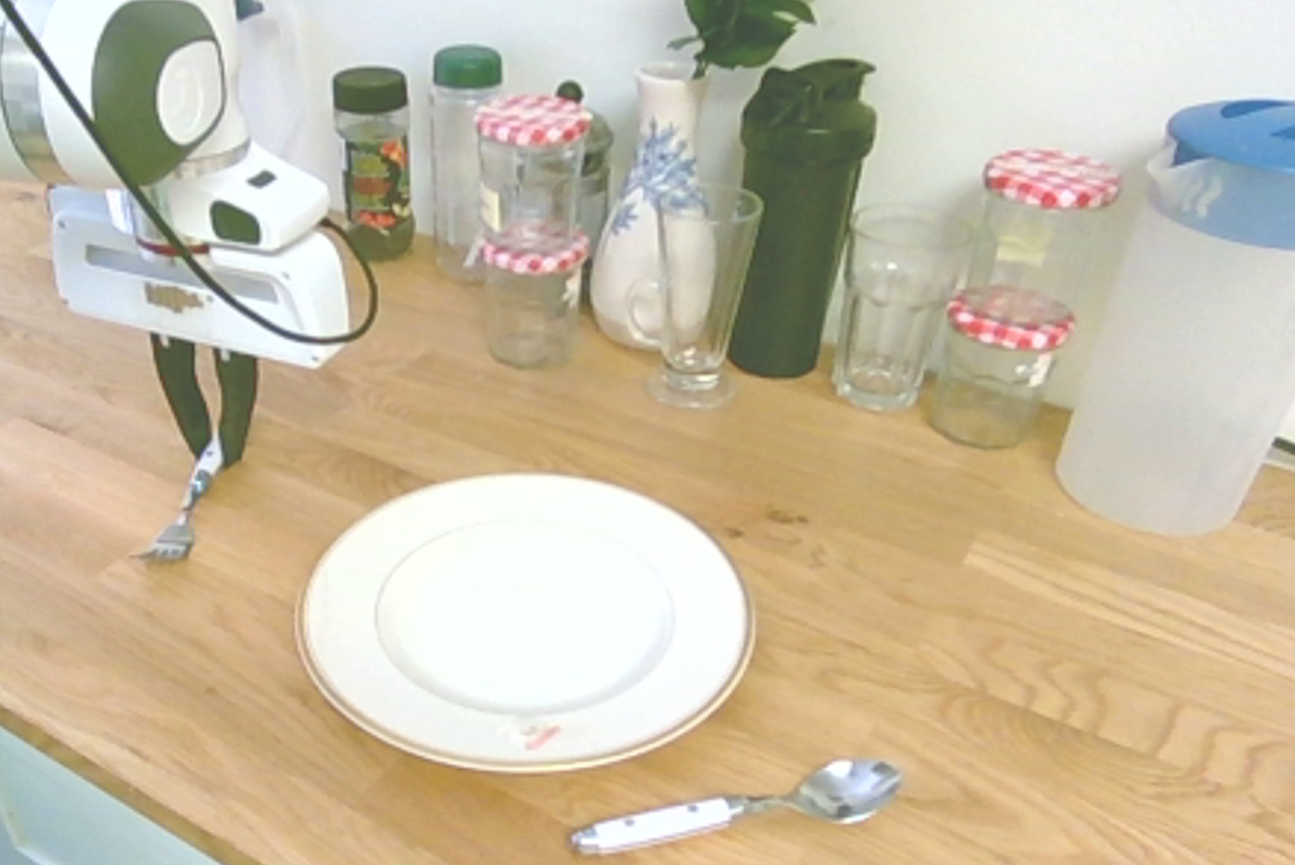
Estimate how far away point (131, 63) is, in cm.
53.5
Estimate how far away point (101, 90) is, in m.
0.531
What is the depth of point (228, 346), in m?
0.728
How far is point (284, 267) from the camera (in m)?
0.666
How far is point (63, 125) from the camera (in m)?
0.540
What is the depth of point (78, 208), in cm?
71.6
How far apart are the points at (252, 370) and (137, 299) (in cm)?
8.2
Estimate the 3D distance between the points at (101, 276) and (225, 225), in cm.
12.6
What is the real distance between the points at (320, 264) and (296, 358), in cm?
5.9
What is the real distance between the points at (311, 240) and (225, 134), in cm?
7.4
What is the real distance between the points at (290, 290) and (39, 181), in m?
0.147
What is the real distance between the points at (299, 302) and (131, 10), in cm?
18.2
